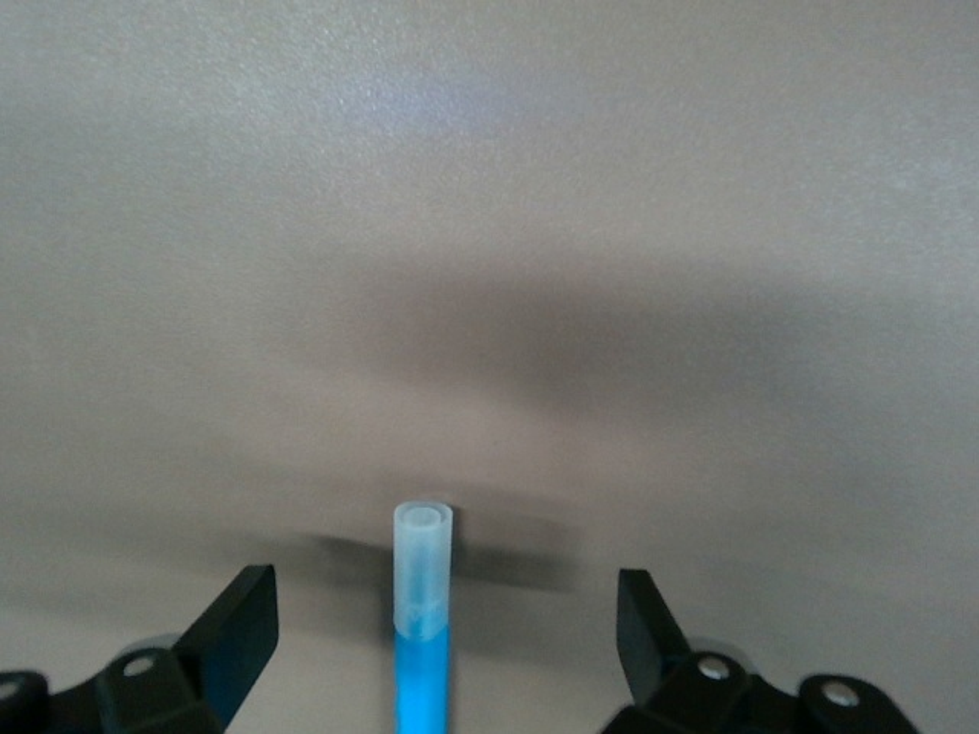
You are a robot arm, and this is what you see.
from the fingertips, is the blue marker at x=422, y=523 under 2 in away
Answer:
yep
